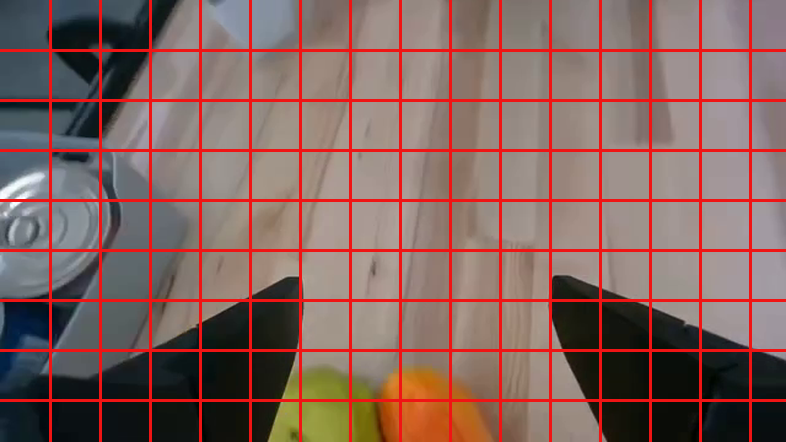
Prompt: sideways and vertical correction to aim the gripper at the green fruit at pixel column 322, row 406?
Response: left by 4.4 centimetres, down by 8.6 centimetres

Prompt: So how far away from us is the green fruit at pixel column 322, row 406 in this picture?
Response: 18.3 centimetres

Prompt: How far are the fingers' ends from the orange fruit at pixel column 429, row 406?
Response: 10.2 centimetres

